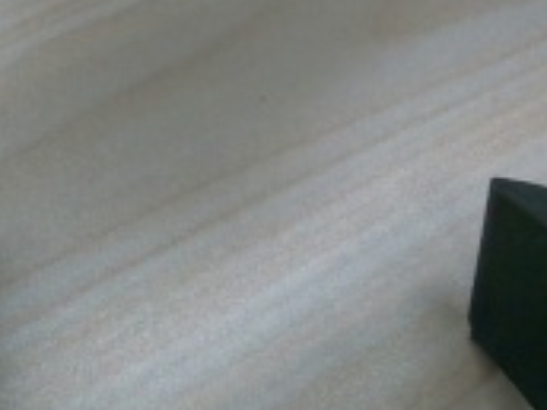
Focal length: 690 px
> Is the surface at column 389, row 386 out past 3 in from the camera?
yes
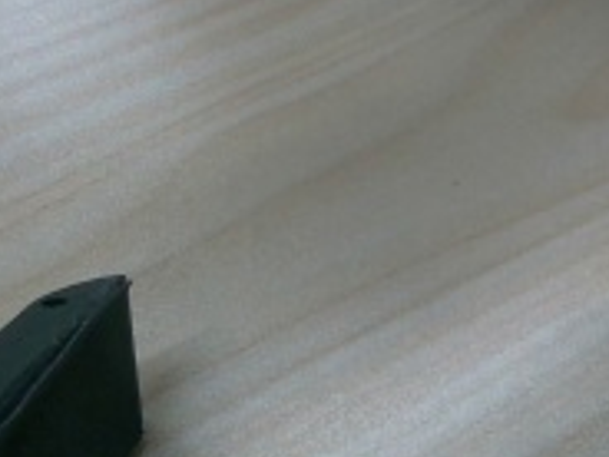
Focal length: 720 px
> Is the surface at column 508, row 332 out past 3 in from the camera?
yes
